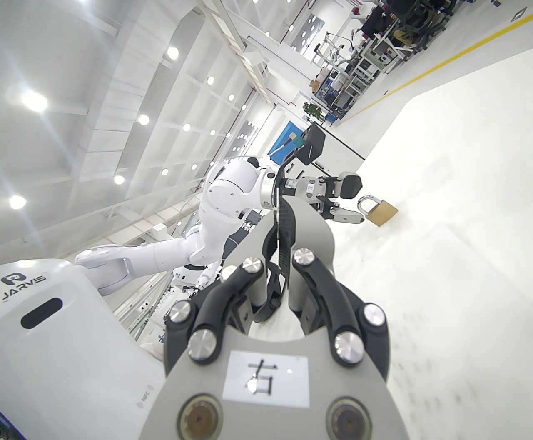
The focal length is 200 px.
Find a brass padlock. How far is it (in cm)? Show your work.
Position in the image: (384, 211)
Edge pixels: (368, 220), (381, 200)
Apparent span = √((381 − 368)² + (220 − 200)²) = 24 px
Physical span ≈ 4.2 cm
Distance from the camera = focal length × physical span ÷ apparent span = 200 × 4.2 ÷ 24 = 35.0 cm
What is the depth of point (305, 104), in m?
5.66
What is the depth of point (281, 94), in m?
5.95
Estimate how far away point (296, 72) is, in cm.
473.1
